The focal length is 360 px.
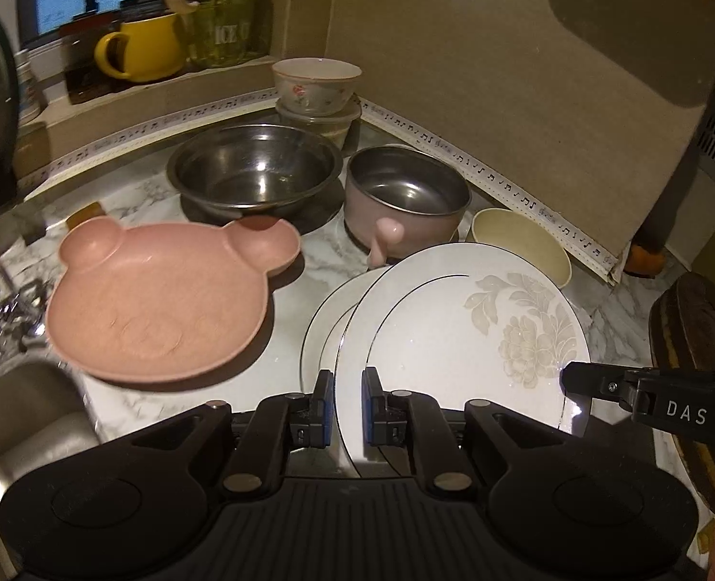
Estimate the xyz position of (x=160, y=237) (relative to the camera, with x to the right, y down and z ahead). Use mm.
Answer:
(-178, -49, 288)

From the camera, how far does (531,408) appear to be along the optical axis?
0.167 metres

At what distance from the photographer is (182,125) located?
0.376m

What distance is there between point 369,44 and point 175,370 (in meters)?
0.447

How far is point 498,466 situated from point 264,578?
0.170 feet

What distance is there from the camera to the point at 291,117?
15.71 inches

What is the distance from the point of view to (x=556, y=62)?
0.848 feet

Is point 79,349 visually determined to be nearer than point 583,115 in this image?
Yes

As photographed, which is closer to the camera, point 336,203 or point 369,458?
point 369,458

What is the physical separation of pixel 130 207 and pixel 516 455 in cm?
42.2

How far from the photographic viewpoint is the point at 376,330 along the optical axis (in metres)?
0.166

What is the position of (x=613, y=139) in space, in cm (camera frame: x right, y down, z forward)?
(24.7, -14.5, 25.9)

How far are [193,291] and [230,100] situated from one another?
11.24 inches

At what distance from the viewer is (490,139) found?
362 mm

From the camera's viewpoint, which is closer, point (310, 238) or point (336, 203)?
point (310, 238)

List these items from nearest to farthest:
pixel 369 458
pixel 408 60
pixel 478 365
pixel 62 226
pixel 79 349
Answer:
pixel 369 458 → pixel 478 365 → pixel 79 349 → pixel 62 226 → pixel 408 60

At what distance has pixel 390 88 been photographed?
16.52 inches

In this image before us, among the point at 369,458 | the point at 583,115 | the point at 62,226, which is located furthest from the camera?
the point at 62,226

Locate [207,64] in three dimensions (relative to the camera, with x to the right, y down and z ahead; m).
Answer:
(-0.187, -0.287, 0.362)

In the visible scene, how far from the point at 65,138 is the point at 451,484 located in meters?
0.446

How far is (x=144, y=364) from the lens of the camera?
227 millimetres

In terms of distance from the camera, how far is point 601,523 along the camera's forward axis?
0.040 metres

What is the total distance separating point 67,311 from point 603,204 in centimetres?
50.6
